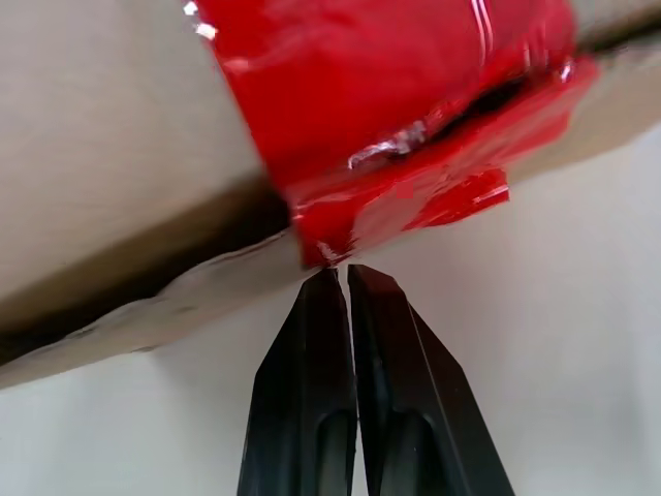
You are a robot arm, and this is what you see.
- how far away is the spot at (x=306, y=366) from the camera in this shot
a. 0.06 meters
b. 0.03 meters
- a
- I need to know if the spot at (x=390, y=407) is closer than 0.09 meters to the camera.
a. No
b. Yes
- b
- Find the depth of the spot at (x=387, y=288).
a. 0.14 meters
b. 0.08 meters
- b
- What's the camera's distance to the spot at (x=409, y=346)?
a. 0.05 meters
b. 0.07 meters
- b
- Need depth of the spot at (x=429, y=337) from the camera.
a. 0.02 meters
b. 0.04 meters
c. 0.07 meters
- c
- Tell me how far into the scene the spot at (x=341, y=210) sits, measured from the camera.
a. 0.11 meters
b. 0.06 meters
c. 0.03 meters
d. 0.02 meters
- b
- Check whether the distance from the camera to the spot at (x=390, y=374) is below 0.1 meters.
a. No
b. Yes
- b
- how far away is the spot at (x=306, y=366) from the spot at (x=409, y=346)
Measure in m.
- 0.02 meters
